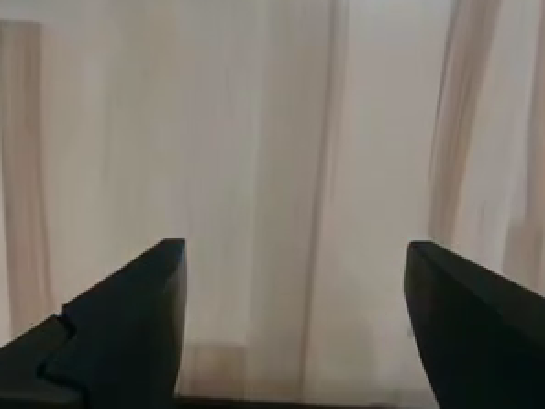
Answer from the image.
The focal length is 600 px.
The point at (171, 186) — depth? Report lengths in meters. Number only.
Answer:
0.305
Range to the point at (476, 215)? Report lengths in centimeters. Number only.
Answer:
31.1
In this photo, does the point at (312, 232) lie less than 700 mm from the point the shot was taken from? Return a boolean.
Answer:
True
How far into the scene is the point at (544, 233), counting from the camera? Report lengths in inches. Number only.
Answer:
12.4
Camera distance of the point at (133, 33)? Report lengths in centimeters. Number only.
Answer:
28.2
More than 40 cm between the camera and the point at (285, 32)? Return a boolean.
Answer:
False
